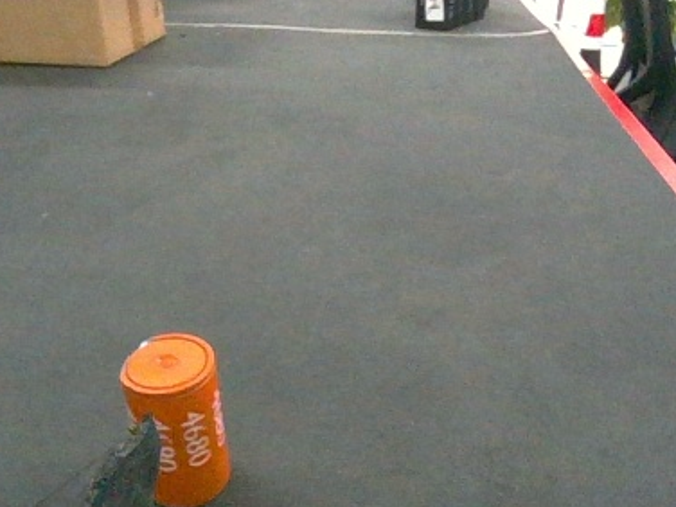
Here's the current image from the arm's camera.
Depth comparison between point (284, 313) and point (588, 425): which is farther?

point (284, 313)

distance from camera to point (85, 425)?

approximately 423 millimeters

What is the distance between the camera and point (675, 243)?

approximately 646 millimeters

